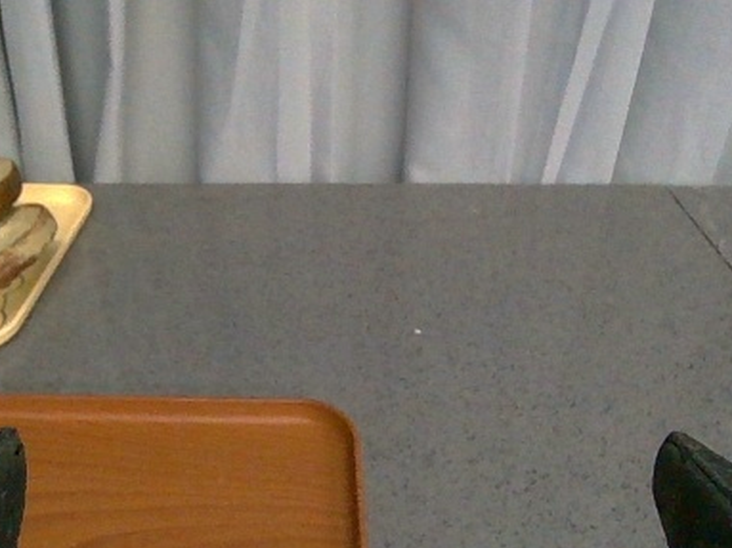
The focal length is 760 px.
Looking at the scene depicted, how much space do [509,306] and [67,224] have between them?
1.161 ft

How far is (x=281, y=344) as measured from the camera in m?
0.495

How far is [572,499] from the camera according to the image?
405 millimetres

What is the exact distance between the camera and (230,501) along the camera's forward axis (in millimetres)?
383

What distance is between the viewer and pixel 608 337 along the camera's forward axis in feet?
1.726

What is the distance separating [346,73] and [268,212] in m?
0.137

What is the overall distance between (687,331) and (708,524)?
47.6 cm

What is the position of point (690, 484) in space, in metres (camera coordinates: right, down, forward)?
(0.039, 0.025, 0.096)

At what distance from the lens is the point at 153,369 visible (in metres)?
0.467

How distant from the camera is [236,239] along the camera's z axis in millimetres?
605

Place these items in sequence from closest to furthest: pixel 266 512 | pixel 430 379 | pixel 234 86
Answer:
pixel 266 512 < pixel 430 379 < pixel 234 86

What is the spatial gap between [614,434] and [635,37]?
0.326 metres

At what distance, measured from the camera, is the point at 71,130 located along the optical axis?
665mm

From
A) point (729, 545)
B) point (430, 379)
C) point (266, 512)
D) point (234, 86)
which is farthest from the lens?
point (234, 86)

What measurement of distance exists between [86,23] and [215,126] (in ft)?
0.441

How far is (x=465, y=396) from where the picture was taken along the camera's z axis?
466 mm

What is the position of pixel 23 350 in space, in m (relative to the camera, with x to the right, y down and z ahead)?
(-0.224, 0.050, 0.476)

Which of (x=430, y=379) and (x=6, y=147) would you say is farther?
(x=6, y=147)

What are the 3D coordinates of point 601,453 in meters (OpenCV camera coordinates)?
(0.128, 0.099, 0.435)

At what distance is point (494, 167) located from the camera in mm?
682

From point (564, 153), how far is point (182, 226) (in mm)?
334

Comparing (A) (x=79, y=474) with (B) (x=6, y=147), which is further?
(B) (x=6, y=147)

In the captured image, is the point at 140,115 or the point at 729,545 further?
the point at 140,115
